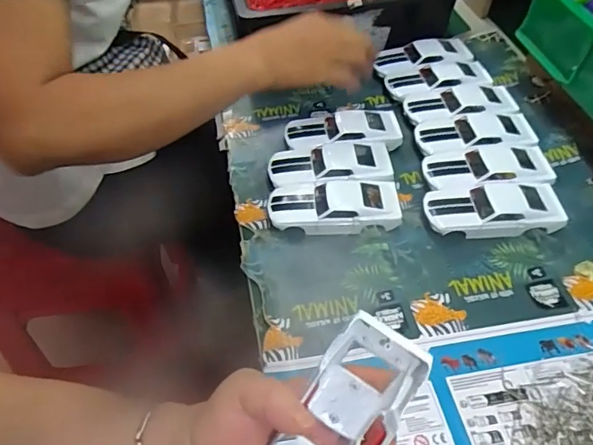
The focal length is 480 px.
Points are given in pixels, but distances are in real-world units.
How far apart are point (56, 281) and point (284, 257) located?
1.605ft

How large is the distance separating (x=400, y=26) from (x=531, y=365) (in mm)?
456

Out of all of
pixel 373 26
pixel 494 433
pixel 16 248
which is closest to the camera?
pixel 494 433

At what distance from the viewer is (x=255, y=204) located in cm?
50.7

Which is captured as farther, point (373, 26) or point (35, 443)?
point (373, 26)

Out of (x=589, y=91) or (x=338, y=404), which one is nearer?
(x=338, y=404)

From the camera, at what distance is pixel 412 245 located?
47.5 cm

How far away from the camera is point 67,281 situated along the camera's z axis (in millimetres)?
774

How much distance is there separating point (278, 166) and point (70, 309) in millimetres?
499

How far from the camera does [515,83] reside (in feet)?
2.03

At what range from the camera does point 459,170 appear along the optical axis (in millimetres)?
512

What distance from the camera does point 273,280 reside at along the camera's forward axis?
451mm

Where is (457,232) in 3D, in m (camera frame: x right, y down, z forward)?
(0.158, 0.010, 0.476)

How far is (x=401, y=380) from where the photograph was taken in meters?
0.29

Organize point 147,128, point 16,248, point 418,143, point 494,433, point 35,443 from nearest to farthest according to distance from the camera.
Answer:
point 35,443
point 494,433
point 147,128
point 418,143
point 16,248

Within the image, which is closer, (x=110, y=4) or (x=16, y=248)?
(x=110, y=4)

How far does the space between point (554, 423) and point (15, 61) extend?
48.9 centimetres

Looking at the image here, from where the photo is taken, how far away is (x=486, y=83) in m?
0.61

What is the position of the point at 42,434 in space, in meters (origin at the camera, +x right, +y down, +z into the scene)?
(-0.156, 0.130, 0.292)

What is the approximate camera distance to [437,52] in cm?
63.1

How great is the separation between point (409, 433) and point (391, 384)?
0.10 m

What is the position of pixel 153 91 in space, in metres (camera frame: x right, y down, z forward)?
(-0.128, -0.117, 0.421)

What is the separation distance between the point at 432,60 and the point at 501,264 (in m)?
0.30
